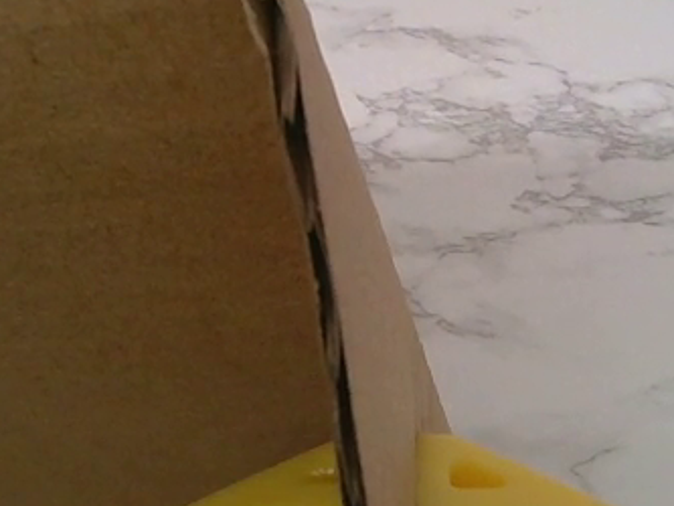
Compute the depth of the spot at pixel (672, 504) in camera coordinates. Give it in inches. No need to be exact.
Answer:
roughly 8in
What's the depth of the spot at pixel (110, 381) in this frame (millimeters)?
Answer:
roughly 135mm
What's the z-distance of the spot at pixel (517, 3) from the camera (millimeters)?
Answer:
roughly 388mm
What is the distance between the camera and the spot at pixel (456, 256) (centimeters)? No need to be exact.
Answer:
roughly 28cm
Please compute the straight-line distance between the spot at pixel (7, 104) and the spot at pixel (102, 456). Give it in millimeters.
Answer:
roughly 90mm
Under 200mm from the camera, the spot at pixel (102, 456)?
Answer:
yes
